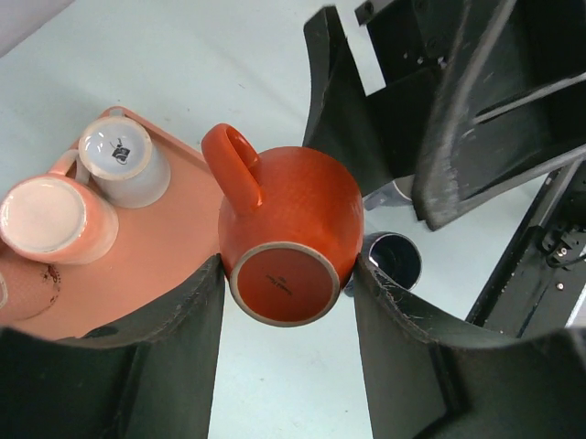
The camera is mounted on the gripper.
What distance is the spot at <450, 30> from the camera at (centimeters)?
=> 14.9 centimetres
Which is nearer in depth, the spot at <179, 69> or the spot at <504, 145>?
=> The spot at <504, 145>
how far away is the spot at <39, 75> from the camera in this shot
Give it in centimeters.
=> 43.9 centimetres
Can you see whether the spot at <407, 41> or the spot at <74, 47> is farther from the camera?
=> The spot at <74, 47>
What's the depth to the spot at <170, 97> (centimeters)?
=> 47.1 centimetres
